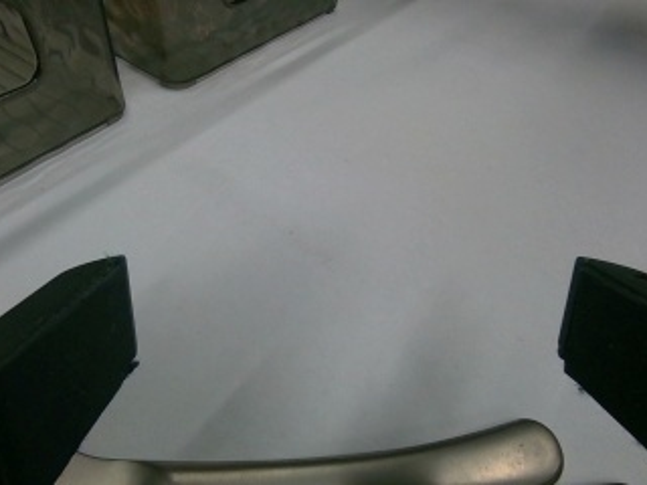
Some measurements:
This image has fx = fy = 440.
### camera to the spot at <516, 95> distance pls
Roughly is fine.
approx. 26 centimeters

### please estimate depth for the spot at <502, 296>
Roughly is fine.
approx. 17 centimeters

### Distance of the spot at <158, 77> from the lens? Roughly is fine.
approx. 22 centimeters

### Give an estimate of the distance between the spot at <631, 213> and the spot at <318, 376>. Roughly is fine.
approx. 17 centimeters

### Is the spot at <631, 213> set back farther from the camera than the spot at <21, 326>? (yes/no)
yes

